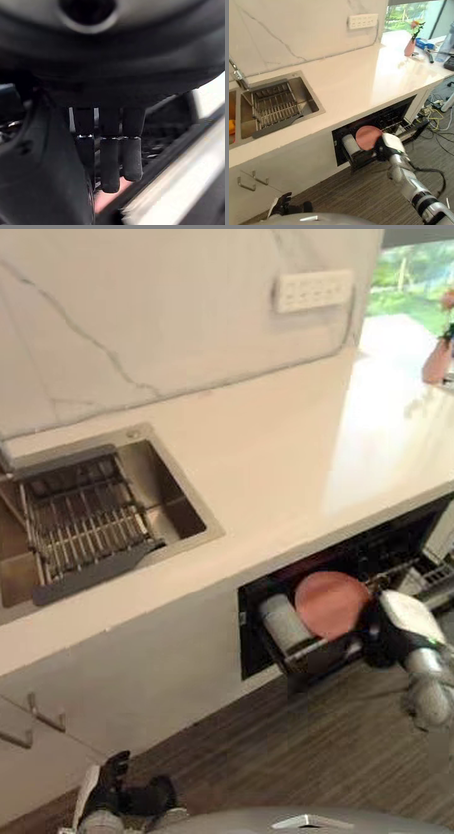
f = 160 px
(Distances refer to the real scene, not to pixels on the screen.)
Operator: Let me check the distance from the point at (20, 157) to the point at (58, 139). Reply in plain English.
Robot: Taking depth into account, the point at (20, 157) and the point at (58, 139) are 1.5 centimeters apart.
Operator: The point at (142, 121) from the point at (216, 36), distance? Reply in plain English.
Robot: The distance separating the point at (142, 121) and the point at (216, 36) is roughly 8.4 centimeters.
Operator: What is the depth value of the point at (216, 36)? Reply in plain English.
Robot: Measured from the camera, the point at (216, 36) is 5.5 centimeters away.
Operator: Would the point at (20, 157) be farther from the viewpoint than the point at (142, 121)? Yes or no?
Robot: No.
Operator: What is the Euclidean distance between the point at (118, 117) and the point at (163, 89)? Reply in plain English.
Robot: A string stretched from the point at (118, 117) to the point at (163, 89) would measure 6.3 centimeters.
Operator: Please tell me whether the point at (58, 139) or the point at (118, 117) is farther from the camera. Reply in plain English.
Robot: When the point at (58, 139) and the point at (118, 117) are compared by camera distance, the farther is the point at (118, 117).
